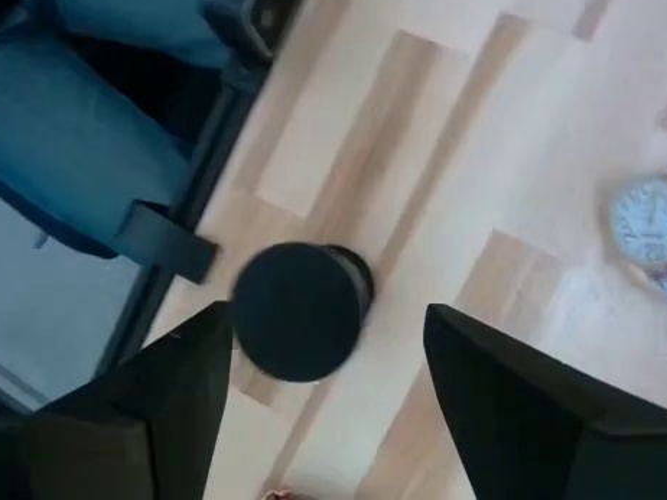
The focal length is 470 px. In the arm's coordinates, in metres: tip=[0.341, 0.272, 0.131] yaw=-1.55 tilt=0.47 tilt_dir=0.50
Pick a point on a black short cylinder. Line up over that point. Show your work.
Black short cylinder: at (299, 311)
Spot straight below the gripper: (347, 310)
Gap right in the picture ≈ -0.015 m
Gap up in the picture ≈ -0.001 m
Picture right, in the arm's axes = (cos(yaw), sin(yaw)) = (cos(-1.55), sin(-1.55)) = (0.021, -1.000)
Picture up, in the arm's axes = (-sin(yaw), cos(yaw)) = (1.000, 0.021)
Move = gap right · picture right + gap up · picture up = -0.015 · (0.021, -1.000) + (-0.001) · (1.000, 0.021) = (-0.001, 0.015) m
New position = tip + move = (0.341, 0.272) + (-0.001, 0.015) = (0.340, 0.287) m
Length of the move = √((-0.001)² + 0.015²) = 0.015 m
Already lined up (within 0.02 m)? 0.015 < 0.02, so yes
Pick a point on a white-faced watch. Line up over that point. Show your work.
White-faced watch: at (663, 221)
Spot straight below the gripper: (347, 310)
Gap right in the picture ≈ 0.123 m
Gap up in the picture ≈ 0.033 m
Picture right, in the arm's axes = (cos(yaw), sin(yaw)) = (cos(-1.55), sin(-1.55)) = (0.021, -1.000)
Picture up, in the arm's axes = (-sin(yaw), cos(yaw)) = (1.000, 0.021)
Move = gap right · picture right + gap up · picture up = 0.123 · (0.021, -1.000) + 0.033 · (1.000, 0.021) = (0.036, -0.122) m
New position = tip + move = (0.341, 0.272) + (0.036, -0.122) = (0.377, 0.150) m
Length of the move = √(0.036² + (-0.122)²) = 0.127 m
Already lined up (within 0.02 m)? 0.127 ≥ 0.02, so no
